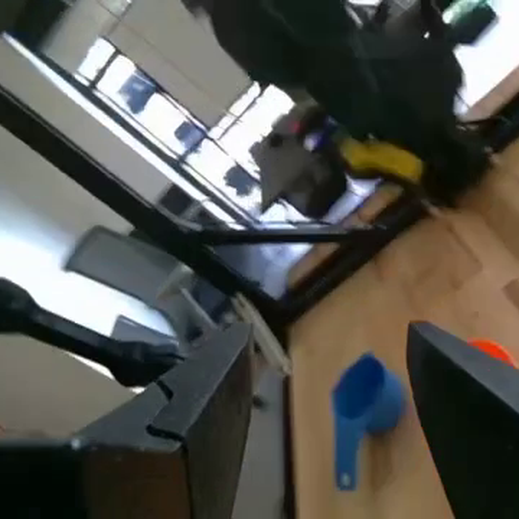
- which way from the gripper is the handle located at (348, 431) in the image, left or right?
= right
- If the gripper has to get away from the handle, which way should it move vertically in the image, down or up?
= up
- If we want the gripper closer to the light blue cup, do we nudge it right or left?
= right
